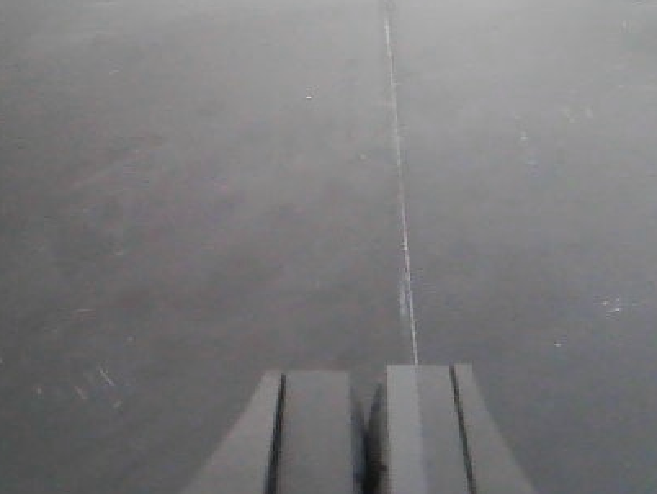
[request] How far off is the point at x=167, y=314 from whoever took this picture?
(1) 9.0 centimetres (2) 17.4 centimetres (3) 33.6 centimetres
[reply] 3
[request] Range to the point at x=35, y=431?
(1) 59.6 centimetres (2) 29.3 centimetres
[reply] 2
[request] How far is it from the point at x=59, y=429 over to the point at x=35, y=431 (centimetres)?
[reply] 0.9 centimetres
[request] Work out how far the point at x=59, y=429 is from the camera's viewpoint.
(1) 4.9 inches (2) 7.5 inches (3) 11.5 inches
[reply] 3
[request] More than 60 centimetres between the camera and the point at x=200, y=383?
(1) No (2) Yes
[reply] 1
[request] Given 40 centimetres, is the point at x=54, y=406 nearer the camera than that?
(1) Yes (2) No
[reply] 1
